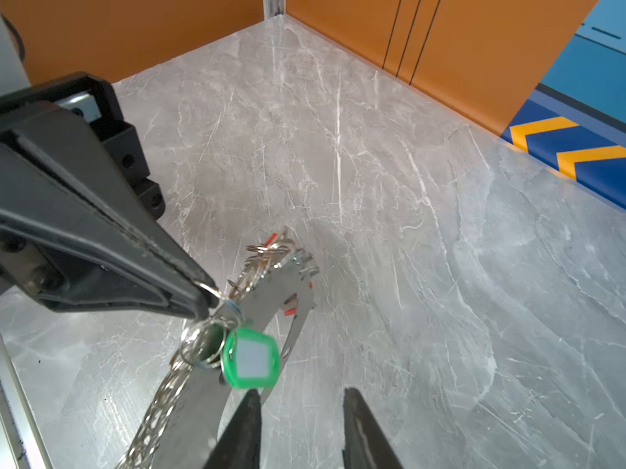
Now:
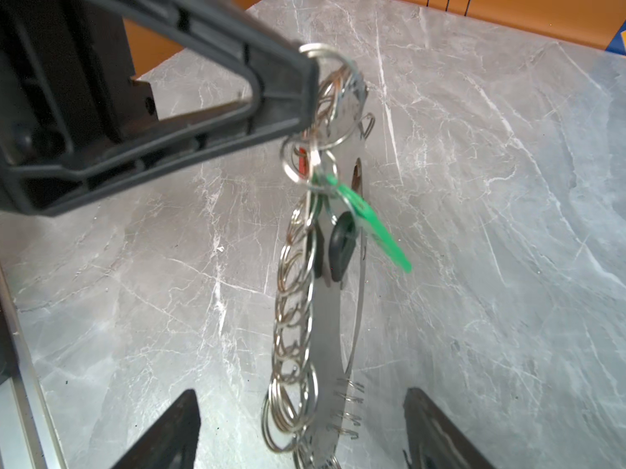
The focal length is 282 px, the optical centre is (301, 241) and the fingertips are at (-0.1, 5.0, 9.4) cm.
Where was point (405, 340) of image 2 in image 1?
[327, 342]
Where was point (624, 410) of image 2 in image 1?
[457, 396]
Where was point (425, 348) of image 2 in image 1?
[340, 349]
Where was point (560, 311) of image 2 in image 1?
[432, 328]
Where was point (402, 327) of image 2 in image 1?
[326, 332]
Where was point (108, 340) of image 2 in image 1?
[81, 327]
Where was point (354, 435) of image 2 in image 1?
[281, 409]
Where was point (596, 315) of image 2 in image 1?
[454, 333]
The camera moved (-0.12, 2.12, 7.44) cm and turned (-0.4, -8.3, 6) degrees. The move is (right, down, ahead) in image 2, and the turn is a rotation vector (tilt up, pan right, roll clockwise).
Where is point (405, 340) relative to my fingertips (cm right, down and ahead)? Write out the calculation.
Same point in image 1: (327, 342)
Lens distortion: small, but non-square pixels can throw off triangulation
Estimated depth ≈ 23.0 cm
Right of the camera ≈ 8.5 cm
Down from the camera ≈ 7.6 cm
From the fingertips = (right, down, depth) - fingertips = (8.5, 7.6, 23.0) - (-0.1, 5.0, 9.4) = (8.6, 2.6, 13.6) cm
Between the fingers? no
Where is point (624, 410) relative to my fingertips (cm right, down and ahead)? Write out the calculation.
Same point in image 1: (457, 396)
Lens distortion: small
Corrected for the turn = (457, 396) rotated by (0.4, 8.3, -6) degrees = (532, 388)
Shift in x = 532 - 624 = -92 px
Pixels from centre = 532 - 301 = 231 px
Depth = (focal length × move right - pixels from centre × move ahead) / shift = (282 × (-0.12) - 231 × 7.44) / (-92) = (-33.84 - 1718.64) / (-92) = -1752.48 / (-92) = 19.0 cm
Right of the camera ≈ 21.8 cm
Down from the camera ≈ 10.7 cm
From the fingertips = (right, down, depth) - fingertips = (21.8, 10.7, 19.0) - (-0.1, 5.0, 9.4) = (21.9, 5.7, 9.6) cm
Between the fingers? no
